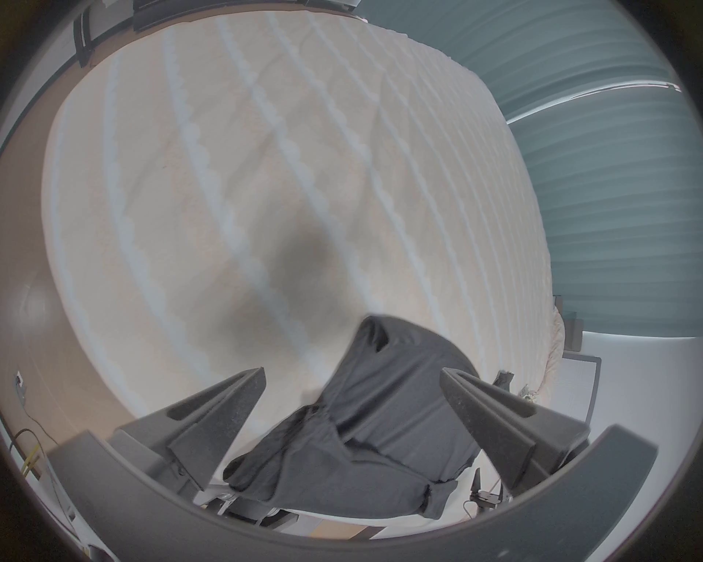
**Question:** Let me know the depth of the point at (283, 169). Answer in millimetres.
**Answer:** Around 149 millimetres.

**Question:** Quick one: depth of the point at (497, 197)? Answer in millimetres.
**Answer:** Around 378 millimetres.

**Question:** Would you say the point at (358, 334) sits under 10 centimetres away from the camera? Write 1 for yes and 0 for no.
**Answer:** 0

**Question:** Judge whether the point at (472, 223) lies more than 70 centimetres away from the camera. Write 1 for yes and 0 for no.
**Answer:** 0

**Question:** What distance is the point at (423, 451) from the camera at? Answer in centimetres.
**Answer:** Around 23.5 centimetres.

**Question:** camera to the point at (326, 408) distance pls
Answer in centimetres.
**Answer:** Around 15.3 centimetres.

